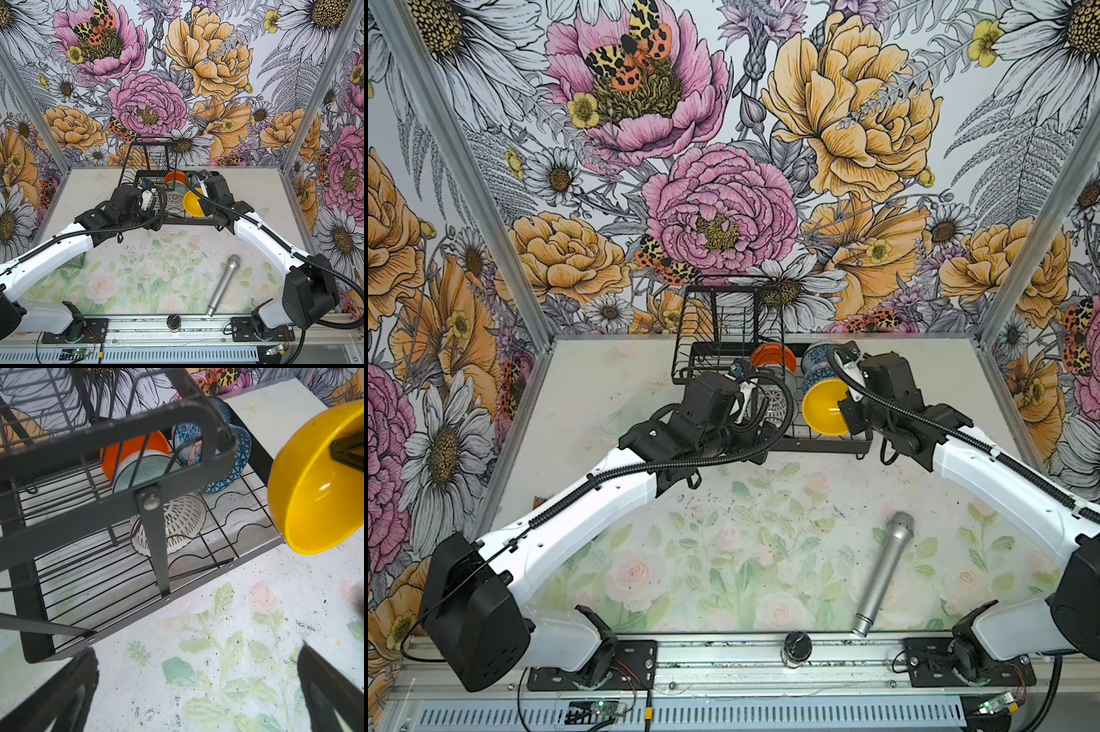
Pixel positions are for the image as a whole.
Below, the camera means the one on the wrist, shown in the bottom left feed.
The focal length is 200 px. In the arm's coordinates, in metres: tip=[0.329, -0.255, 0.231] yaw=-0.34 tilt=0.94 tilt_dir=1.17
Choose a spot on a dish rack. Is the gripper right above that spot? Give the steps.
Dish rack: at (156, 544)
Going straight down, the gripper lands at: (184, 656)
Offset right in the image ≈ -0.025 m
Offset up in the image ≈ 0.063 m
Image right, in the arm's axes = (cos(yaw), sin(yaw)) = (cos(-0.34), sin(-0.34)) = (0.943, -0.333)
Image up, in the arm's axes = (-sin(yaw), cos(yaw)) = (0.333, 0.943)
Move = offset right × image right + offset up × image up = -0.025 × (0.943, -0.333) + 0.063 × (0.333, 0.943) = (-0.003, 0.068) m
Target = tip + move = (0.329, -0.255) + (-0.003, 0.068) = (0.326, -0.187) m
Length of the move = √((-0.003)² + 0.068²) = 0.068 m
Lined up (within 0.02 m)? 0.068 ≥ 0.02, so no
